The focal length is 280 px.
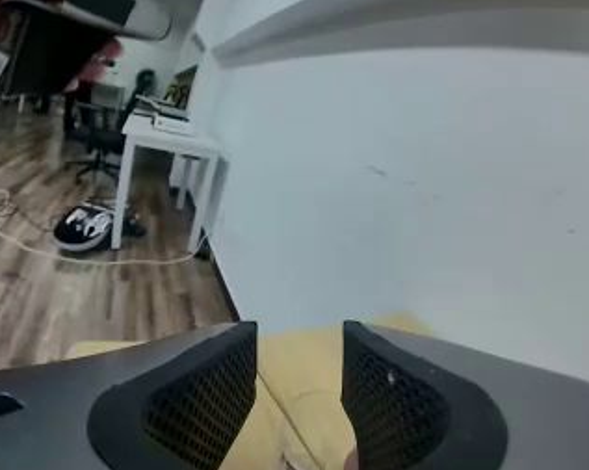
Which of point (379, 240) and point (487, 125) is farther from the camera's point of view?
point (379, 240)

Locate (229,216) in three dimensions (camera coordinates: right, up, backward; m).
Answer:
(-0.371, 0.101, -1.577)

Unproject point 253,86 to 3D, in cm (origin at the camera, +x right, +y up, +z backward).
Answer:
(-23.6, 84.6, -145.0)

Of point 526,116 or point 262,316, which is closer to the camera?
point 526,116

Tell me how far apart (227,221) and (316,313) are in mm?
904

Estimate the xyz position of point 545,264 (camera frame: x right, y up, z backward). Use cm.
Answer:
(39.5, -6.1, -36.4)

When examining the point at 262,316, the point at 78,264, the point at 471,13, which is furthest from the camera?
the point at 78,264

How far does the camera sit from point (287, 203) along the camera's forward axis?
41.28 inches

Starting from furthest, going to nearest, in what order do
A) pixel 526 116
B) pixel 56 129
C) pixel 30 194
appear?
pixel 56 129 > pixel 30 194 > pixel 526 116

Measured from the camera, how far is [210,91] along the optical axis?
2.183 meters

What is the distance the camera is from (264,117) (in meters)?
1.280

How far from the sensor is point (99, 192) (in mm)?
2029

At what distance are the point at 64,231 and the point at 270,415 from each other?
161.5cm

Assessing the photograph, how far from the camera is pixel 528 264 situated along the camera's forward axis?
38.8 centimetres

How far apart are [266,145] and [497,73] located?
98.0 cm

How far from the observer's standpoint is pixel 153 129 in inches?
58.37

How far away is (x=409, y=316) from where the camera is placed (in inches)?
22.25

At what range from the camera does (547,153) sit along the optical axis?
355 millimetres

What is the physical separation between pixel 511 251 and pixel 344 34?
0.827 metres

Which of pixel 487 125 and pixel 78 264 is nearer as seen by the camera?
pixel 487 125

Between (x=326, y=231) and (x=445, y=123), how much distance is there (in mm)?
453

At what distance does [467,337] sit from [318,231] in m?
0.514

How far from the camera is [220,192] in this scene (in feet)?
5.832
